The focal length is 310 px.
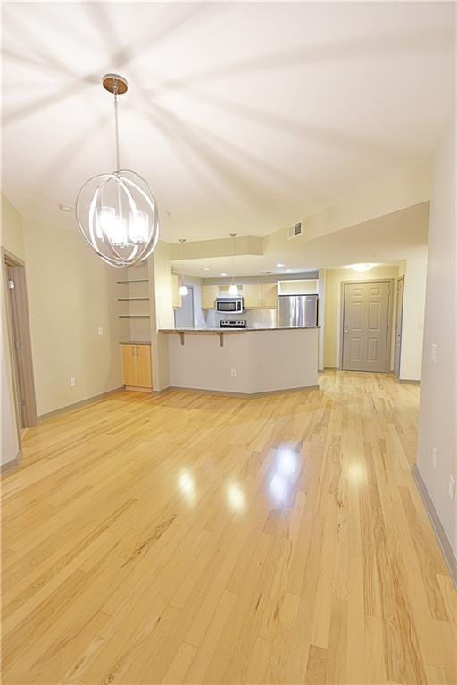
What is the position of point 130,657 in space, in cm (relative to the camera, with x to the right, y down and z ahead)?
(-41, 132, 129)

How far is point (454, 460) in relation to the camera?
5.71 ft

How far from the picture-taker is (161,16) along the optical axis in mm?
1285

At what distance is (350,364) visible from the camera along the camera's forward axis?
23.5 feet

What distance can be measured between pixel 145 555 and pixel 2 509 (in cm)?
124

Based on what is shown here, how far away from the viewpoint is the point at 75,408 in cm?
465

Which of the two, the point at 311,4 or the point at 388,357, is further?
the point at 388,357

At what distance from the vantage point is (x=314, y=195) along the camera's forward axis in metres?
3.36

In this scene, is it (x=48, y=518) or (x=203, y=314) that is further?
(x=203, y=314)

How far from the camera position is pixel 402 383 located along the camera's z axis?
5.88m

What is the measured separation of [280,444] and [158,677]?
231 centimetres

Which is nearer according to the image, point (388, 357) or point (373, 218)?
point (373, 218)

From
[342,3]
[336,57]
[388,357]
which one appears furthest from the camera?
[388,357]

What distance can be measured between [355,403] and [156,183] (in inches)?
159

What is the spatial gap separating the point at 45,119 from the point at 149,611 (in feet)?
9.44

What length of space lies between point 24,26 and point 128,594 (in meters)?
2.69

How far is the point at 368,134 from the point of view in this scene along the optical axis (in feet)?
7.20

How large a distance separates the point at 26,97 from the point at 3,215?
1732 mm

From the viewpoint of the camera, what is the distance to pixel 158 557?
5.98 feet

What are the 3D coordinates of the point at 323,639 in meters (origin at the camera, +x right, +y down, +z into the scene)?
(0.42, 1.30, 1.36)

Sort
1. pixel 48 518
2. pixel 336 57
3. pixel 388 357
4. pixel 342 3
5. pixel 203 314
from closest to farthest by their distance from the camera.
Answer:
pixel 342 3 → pixel 336 57 → pixel 48 518 → pixel 388 357 → pixel 203 314

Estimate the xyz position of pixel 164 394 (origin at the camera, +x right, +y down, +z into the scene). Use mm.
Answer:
(-1110, 908, 5387)

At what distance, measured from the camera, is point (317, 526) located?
207cm
